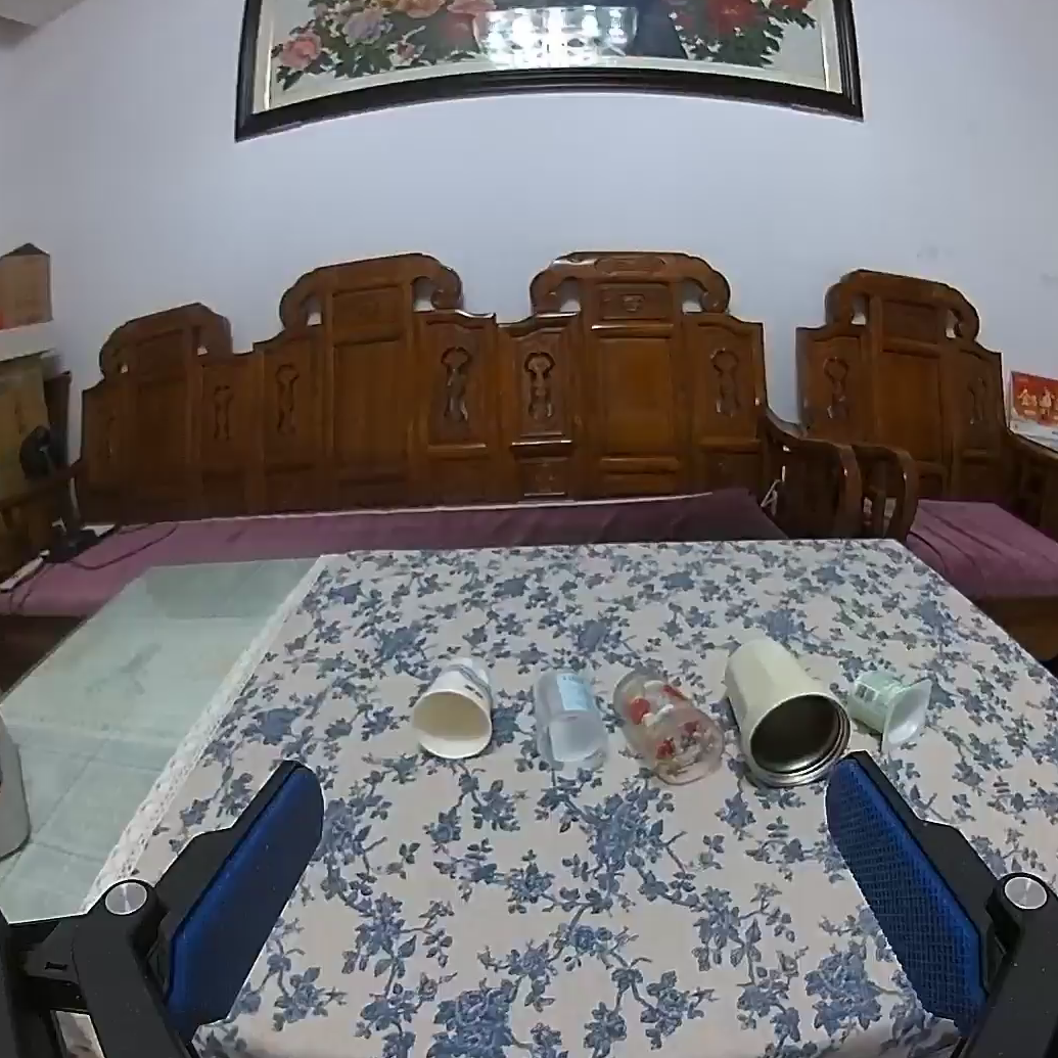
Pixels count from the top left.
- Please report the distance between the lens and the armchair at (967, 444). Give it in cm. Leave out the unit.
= 157.5
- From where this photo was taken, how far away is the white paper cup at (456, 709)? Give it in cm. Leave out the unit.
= 52.9
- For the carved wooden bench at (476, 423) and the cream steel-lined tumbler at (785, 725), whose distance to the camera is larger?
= carved wooden bench
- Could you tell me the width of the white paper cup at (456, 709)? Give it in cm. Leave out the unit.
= 7.1
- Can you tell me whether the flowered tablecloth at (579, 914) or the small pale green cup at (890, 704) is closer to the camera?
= flowered tablecloth
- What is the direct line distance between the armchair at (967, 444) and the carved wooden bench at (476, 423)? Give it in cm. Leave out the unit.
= 142.2
